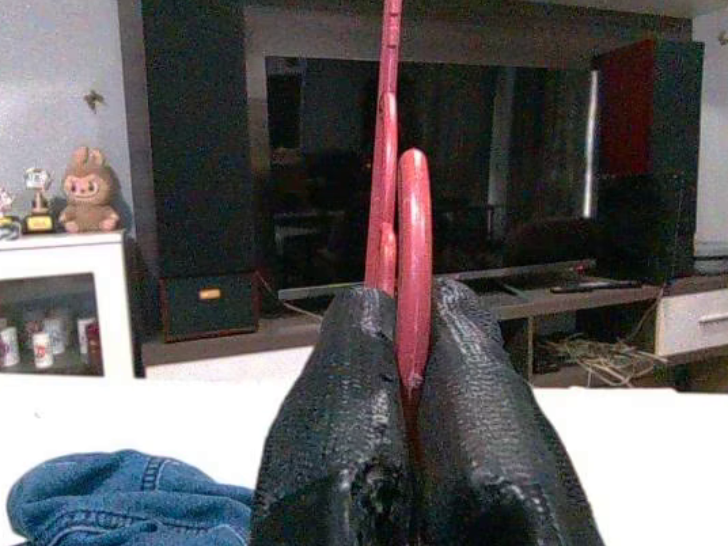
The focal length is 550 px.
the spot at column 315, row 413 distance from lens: 6 centimeters
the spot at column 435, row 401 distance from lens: 7 centimeters
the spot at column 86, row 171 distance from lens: 141 centimeters
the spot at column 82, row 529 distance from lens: 26 centimeters
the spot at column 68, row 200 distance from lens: 141 centimeters
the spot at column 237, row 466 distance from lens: 43 centimeters
